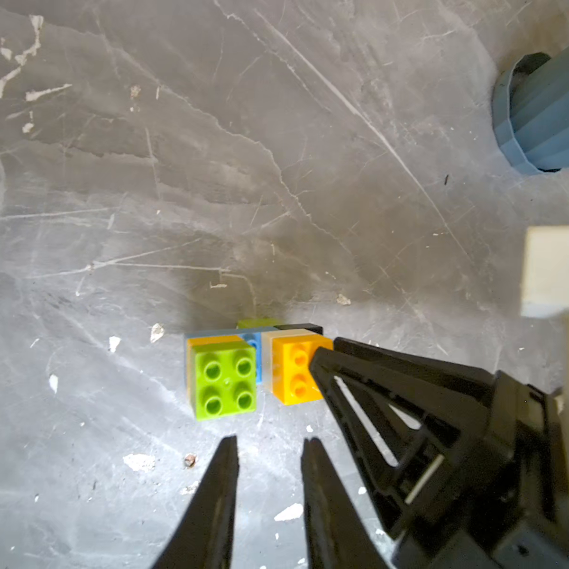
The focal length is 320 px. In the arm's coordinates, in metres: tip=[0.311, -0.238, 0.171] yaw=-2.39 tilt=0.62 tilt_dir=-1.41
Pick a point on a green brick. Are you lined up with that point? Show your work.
Green brick: at (220, 364)
Going straight down, the gripper lands at: (220, 395)
Offset right in the image ≈ 0.000 m
Offset up in the image ≈ 0.013 m
Image right, in the arm's axes = (cos(yaw), sin(yaw)) = (cos(-2.39), sin(-2.39)) = (-0.731, -0.683)
Image up, in the arm's axes = (-sin(yaw), cos(yaw)) = (0.683, -0.731)
Move = offset right × image right + offset up × image up = 0.000 × (-0.731, -0.683) + 0.013 × (0.683, -0.731) = (0.009, -0.010) m
Goal = tip + move = (0.311, -0.238) + (0.009, -0.010) = (0.320, -0.248) m
Length of the move = √(0.009² + (-0.010)²) = 0.013 m
Lined up (within 0.02 m)? 0.013 < 0.02, so yes
